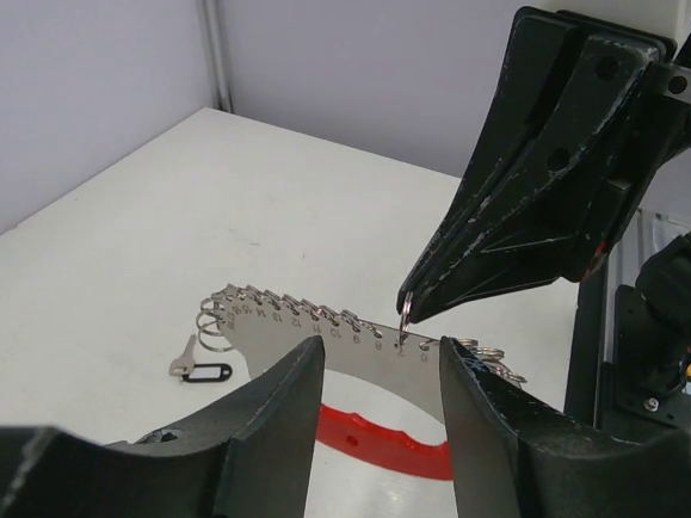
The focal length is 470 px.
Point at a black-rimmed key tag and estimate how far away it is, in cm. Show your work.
Location: (205, 372)
Endpoints: (190, 372), (232, 372)
Span in pixels = 232 - 190 = 42 px
Actual span ~ 4.1 cm
Depth = focal length * actual span / span in pixels = 470 * 4.1 / 42 = 45.9 cm
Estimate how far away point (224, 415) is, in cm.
8.5
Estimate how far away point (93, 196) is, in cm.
64.4
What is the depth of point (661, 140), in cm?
17.5
